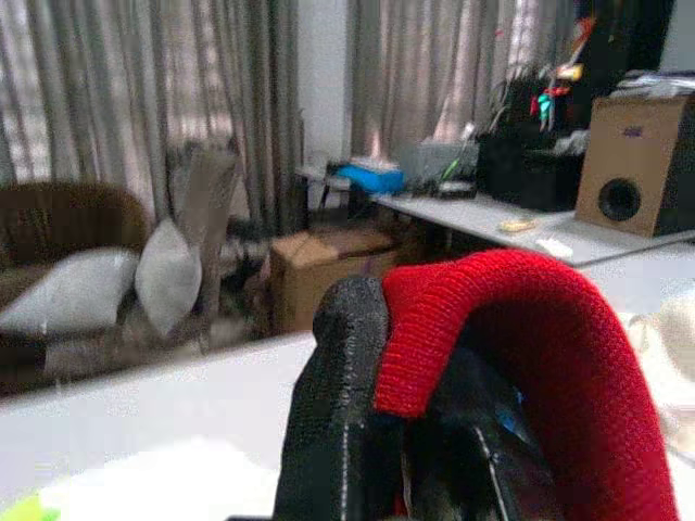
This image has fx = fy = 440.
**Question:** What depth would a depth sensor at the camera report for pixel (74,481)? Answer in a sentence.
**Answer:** It's 371mm away.

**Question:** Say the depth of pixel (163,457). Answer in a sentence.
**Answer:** It's roughly 389mm from the lens.

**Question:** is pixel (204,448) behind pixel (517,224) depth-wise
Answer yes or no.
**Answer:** No

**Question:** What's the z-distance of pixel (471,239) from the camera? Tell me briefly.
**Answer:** Looks like 1105mm.

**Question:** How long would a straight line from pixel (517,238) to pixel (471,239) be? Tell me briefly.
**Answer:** Somewhere around 115mm.

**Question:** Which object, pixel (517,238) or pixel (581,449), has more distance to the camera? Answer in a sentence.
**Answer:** My answer is pixel (517,238).

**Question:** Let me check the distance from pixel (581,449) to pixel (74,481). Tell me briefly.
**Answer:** 434mm or so.

